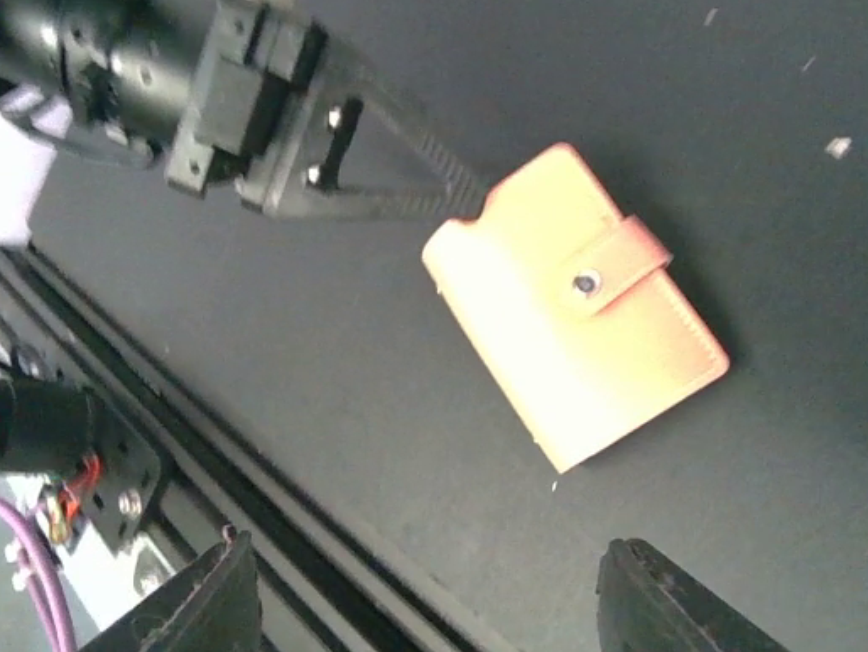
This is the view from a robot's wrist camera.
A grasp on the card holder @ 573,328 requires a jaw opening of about 80 mm.
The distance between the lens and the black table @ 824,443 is 218 mm.
